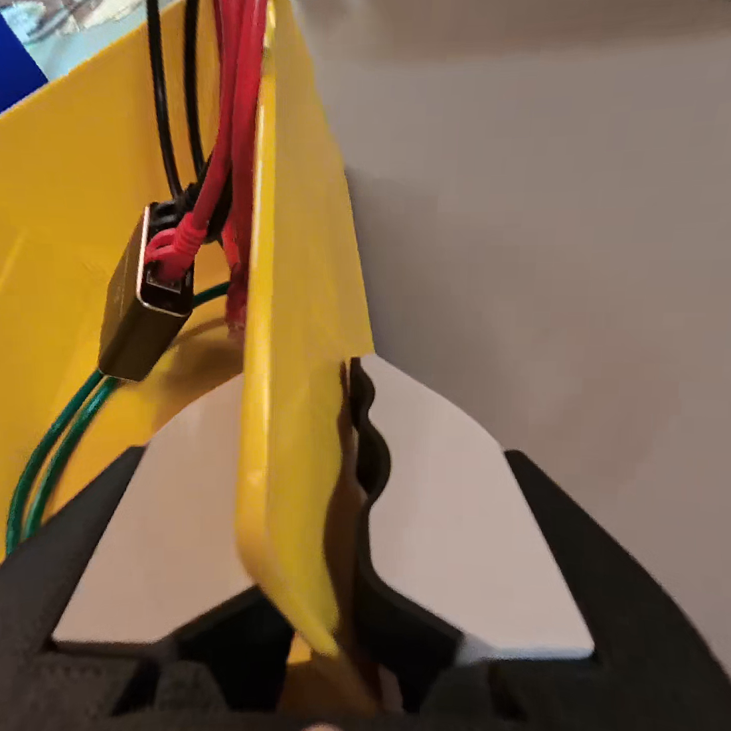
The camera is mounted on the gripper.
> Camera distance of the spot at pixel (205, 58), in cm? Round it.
Around 25 cm.
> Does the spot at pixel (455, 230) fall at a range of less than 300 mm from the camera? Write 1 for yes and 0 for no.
1
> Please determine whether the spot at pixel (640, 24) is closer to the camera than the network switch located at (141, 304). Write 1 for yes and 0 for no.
0
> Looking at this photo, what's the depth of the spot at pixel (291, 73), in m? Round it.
Around 0.18 m.
